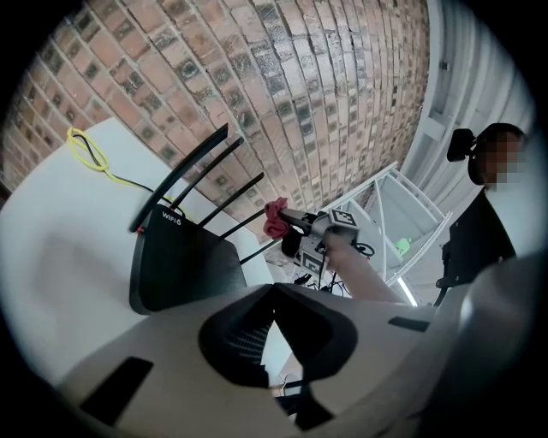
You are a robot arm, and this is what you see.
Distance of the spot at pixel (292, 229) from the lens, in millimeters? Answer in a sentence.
The distance between the lens and the spot at pixel (292, 229) is 316 millimeters.
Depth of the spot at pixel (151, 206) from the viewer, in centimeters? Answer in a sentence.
The spot at pixel (151, 206) is at a depth of 14 centimeters.
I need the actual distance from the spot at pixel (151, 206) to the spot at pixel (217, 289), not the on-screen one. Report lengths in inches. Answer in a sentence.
The distance of the spot at pixel (151, 206) from the spot at pixel (217, 289) is about 7 inches.
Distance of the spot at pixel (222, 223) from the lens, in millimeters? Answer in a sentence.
Along the camera's viewing axis, the spot at pixel (222, 223) is 493 millimeters out.
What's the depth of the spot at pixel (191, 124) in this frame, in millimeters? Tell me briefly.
The spot at pixel (191, 124) sits 275 millimeters from the camera.
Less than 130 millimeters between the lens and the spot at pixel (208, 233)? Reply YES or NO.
NO.
